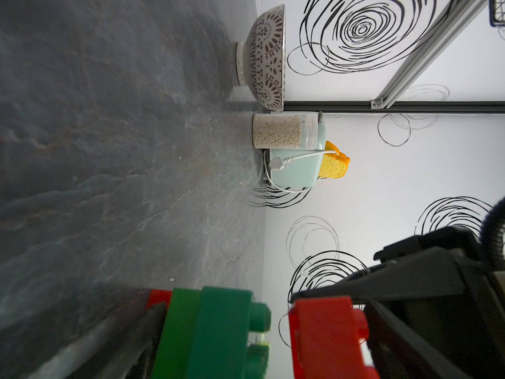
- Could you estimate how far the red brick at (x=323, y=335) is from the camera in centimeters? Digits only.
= 6.7
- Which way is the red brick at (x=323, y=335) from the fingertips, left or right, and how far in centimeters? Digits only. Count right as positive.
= 1.9
